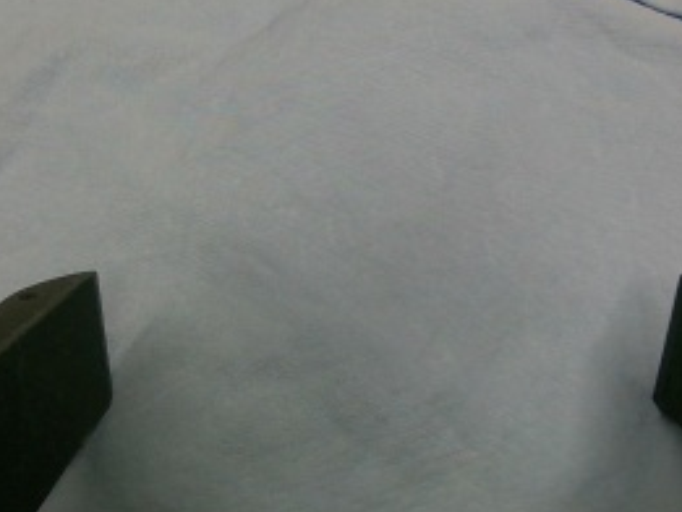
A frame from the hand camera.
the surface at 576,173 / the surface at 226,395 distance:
9 centimeters
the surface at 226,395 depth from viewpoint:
11 centimeters
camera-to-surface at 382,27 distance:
15 centimeters
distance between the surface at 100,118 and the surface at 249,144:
4 centimeters
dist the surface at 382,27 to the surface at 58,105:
8 centimeters
